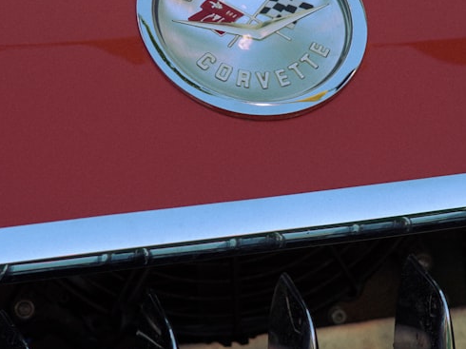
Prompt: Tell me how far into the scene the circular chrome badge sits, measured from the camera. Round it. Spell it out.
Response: seventy-four centimetres

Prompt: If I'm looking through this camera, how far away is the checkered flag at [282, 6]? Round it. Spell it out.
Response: seventy-five centimetres

